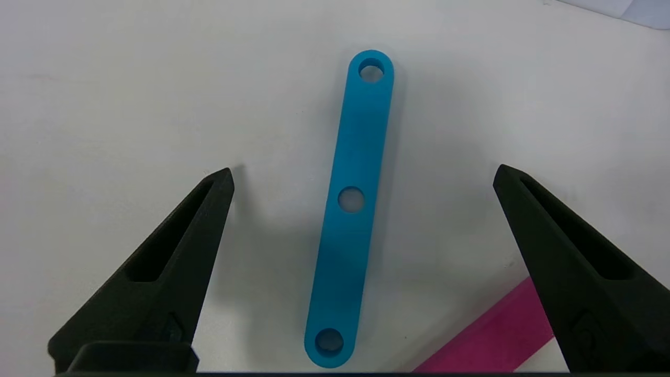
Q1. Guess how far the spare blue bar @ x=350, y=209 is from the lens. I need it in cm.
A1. 12.8 cm

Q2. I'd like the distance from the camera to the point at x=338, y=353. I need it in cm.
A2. 11.6 cm

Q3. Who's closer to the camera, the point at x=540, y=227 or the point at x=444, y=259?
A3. the point at x=540, y=227

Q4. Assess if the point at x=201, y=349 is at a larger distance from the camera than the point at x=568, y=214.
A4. yes

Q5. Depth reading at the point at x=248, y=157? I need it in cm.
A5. 13.6 cm

